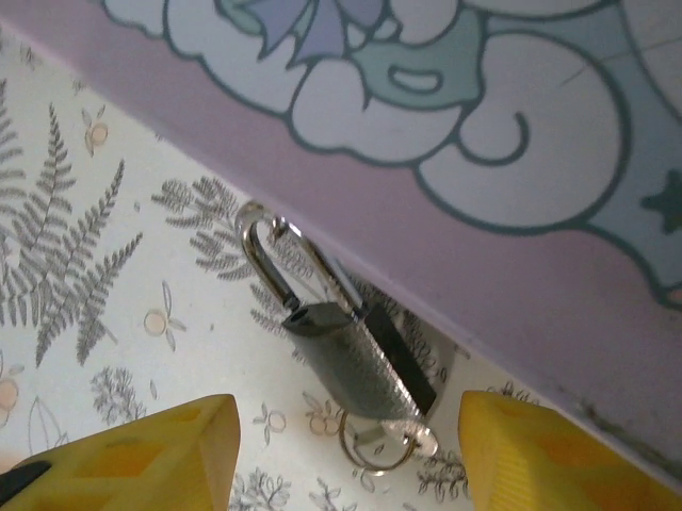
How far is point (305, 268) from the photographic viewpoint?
0.412ft

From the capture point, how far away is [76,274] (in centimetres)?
14.7

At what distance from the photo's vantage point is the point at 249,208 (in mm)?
130

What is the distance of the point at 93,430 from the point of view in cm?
13.8

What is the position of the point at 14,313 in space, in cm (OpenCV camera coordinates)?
(-12.2, 2.2, 15.2)

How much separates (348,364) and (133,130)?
0.376 ft

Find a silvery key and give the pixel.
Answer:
[410,426]

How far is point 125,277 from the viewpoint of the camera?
0.142 m

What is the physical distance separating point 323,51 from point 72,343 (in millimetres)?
143

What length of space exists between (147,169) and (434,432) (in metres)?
0.125

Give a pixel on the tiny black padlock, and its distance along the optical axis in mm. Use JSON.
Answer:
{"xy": [357, 362], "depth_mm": 99}

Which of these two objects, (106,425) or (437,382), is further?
(106,425)

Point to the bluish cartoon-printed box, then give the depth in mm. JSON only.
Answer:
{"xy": [501, 128], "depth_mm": 47}

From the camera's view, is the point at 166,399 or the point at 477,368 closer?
the point at 477,368

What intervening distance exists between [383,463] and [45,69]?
0.619ft

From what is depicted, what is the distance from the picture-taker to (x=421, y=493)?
111 mm

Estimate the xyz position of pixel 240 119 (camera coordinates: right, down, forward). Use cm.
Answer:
(-1.3, -1.7, 5.2)

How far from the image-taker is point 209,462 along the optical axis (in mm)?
76

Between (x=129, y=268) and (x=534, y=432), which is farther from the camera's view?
(x=129, y=268)

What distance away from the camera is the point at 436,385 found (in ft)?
0.370
